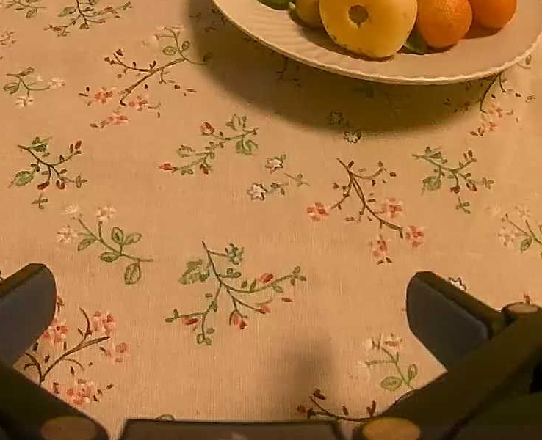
Question: What's the straight distance from pixel x=374, y=65 over to pixel x=441, y=334 (cm)?
Answer: 17.4 centimetres

Question: depth from camera for pixel x=358, y=45
Report lengths in cm.
Answer: 26.7 centimetres

Question: How far off is pixel x=203, y=71 from whoever took this picture (cm)?
Answer: 30.0 centimetres

Question: Tell which is farther away: pixel x=4, y=158 or pixel x=190, y=53.
Answer: pixel x=190, y=53

